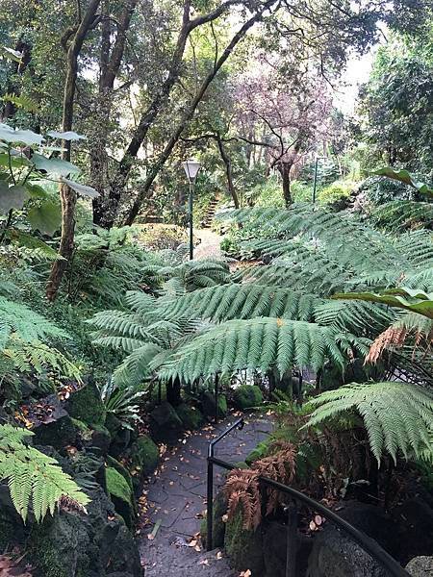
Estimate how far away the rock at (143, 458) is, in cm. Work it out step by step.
Opposite edges: (145, 434), (145, 477)
Real span ≈ 31.4 cm
Span in the image = 477 - 434 = 43 px
Focal length ≈ 480 px
Distance from the camera = focal length × real span / span in the image = 480 × 31.4 / 43 = 350.5 cm
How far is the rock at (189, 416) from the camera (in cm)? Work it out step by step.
Opposite edges: (183, 403), (196, 429)
Real span ≈ 25.8 cm
Span in the image = √((196 - 183)² + (429 - 403)²) = 29 px
Distance from the camera = focal length × real span / span in the image = 480 × 25.8 / 29 = 427.0 cm
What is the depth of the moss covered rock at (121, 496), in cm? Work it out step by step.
Opposite edges: (104, 467), (134, 524)
Real span ≈ 35.6 cm
Span in the image = √((134 - 104)² + (524 - 467)²) = 64 px
Distance from the camera = focal length × real span / span in the image = 480 × 35.6 / 64 = 267.0 cm
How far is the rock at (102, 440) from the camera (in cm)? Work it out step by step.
Opposite edges: (104, 426), (104, 455)
Real span ≈ 16.0 cm
Span in the image = 455 - 426 = 29 px
Distance from the camera = focal length × real span / span in the image = 480 × 16.0 / 29 = 264.8 cm
